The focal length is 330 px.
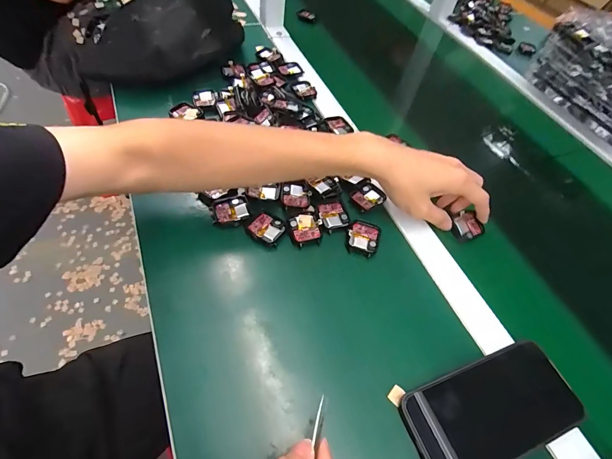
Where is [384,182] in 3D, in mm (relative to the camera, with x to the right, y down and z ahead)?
(88, -53, 373)

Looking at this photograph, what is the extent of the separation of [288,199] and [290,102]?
0.177 meters

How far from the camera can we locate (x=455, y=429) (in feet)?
0.945

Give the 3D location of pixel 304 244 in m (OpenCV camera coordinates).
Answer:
(-0.002, 0.018, 0.388)

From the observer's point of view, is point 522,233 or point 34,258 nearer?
point 522,233

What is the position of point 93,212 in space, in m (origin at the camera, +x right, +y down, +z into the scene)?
(-0.806, -0.064, 1.266)

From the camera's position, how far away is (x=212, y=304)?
0.346 meters

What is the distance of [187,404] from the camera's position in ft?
0.966

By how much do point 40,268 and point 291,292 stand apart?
112.1 centimetres

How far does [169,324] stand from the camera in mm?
331

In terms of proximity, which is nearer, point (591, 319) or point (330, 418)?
point (330, 418)

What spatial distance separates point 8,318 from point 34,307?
0.071 m

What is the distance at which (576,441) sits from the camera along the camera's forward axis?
1.059ft

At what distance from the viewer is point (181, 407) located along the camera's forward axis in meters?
0.293

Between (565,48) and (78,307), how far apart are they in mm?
1383

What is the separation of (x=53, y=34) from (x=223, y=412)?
3.331 ft

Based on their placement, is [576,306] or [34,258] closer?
[576,306]

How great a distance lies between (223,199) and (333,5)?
134.9 centimetres

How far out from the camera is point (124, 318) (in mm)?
1050

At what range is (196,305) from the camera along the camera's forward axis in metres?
0.343

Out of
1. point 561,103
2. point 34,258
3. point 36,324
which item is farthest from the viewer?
point 34,258

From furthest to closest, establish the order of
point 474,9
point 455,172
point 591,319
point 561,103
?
point 474,9, point 591,319, point 561,103, point 455,172

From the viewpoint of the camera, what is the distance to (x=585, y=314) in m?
0.769
